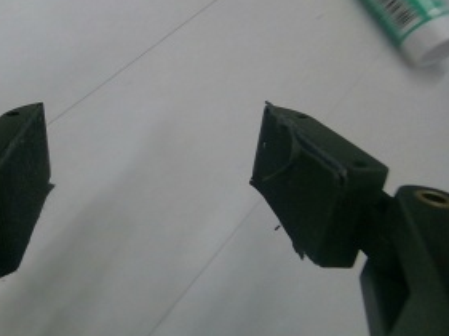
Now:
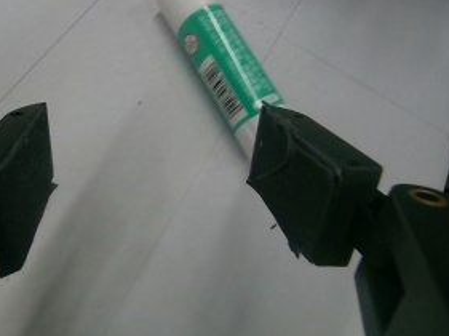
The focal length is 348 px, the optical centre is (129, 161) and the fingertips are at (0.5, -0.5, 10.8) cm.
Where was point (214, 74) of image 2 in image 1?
out of view
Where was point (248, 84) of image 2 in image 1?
out of view
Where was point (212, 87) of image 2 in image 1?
[384, 7]
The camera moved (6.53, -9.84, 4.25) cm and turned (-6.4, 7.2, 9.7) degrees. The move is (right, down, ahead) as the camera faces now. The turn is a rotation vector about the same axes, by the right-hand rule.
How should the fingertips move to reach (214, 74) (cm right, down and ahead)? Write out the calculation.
Match in image 1: out of view, so can't triangulate
Depth by eye ≈ 15.4 cm
Right of the camera = (x − centre x) × depth / focal length = (214 − 129) × 15.4 / 348 = 3.8 cm
Down from the camera = (y − centre y) × depth / focal length = (74 − 161) × 15.4 / 348 = -3.9 cm
Offset = (right, down, depth) − fingertips = (3.8, -3.9, 15.4) − (0.5, -0.5, 10.8) = (3.3, -3.4, 4.6) cm
Would closing now pinch that exact spot? no
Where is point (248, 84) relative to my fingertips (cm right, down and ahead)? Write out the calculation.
Match in image 1: out of view, so can't triangulate
Depth by eye ≈ 14.7 cm
Right of the camera = (x − centre x) × depth / focal length = (248 − 129) × 14.7 / 348 = 5.0 cm
Down from the camera = (y − centre y) × depth / focal length = (84 − 161) × 14.7 / 348 = -3.3 cm
Offset = (right, down, depth) − fingertips = (5.0, -3.3, 14.7) − (0.5, -0.5, 10.8) = (4.5, -2.8, 3.9) cm
Would closing now pinch that exact spot? no
